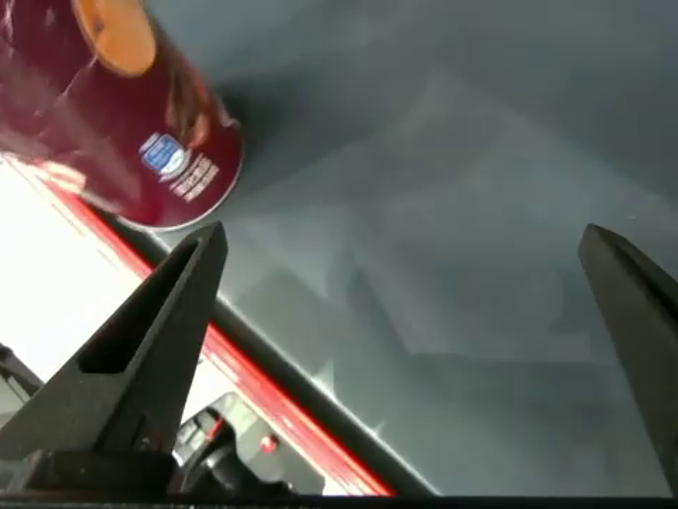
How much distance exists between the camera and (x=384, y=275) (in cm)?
17.8

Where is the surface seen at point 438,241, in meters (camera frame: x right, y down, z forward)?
(0.038, -0.005, 0.178)

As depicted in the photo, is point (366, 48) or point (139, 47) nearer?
point (139, 47)

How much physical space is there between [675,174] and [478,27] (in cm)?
10.2

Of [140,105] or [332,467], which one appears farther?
[332,467]

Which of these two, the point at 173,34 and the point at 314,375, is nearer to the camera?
the point at 314,375

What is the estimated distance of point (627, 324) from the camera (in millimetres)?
99

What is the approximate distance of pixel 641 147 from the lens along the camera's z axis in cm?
17.4

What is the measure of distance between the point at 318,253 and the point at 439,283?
0.05 meters

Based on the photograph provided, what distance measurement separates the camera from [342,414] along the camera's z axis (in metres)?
0.17

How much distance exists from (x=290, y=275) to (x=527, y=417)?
0.10 meters

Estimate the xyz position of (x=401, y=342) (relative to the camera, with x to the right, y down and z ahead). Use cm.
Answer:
(2.3, 3.2, 16.9)

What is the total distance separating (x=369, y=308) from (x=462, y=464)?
6.2cm

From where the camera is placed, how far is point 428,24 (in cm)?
20.7

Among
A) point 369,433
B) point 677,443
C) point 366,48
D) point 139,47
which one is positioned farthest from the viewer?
point 366,48

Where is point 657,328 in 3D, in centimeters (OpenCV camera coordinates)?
(6.3, 1.5, 8.8)

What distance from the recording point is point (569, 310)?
16.1cm

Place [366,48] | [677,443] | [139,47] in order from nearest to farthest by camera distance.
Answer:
1. [677,443]
2. [139,47]
3. [366,48]

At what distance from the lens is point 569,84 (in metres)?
0.19

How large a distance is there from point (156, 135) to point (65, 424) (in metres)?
0.10

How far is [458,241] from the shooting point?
176 mm

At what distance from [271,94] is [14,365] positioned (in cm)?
31.8

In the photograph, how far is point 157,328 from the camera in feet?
0.30
